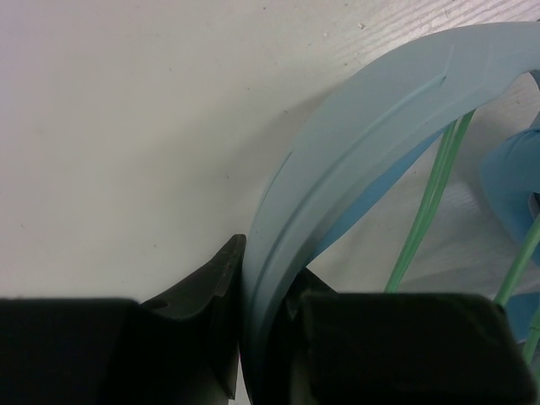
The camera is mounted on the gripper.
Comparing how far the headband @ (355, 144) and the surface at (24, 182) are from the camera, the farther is the surface at (24, 182).
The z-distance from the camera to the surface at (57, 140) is twenty-five centimetres.
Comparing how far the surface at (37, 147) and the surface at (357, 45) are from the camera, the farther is the surface at (37, 147).
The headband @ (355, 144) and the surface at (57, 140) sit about twenty-five centimetres from each other.
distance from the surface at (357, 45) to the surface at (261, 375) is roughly eighteen centimetres
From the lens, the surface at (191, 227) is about twenty-five centimetres away.
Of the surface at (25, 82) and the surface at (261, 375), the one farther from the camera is the surface at (25, 82).
